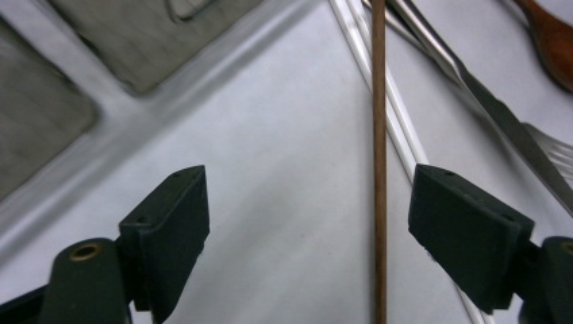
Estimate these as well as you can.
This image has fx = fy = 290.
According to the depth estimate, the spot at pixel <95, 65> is 15.3cm from the camera.
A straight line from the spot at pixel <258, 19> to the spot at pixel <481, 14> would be 15.4cm long.
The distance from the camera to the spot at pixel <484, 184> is 17.2cm.
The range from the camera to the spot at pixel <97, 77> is 15.2cm.
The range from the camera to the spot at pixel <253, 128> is 15.9cm.
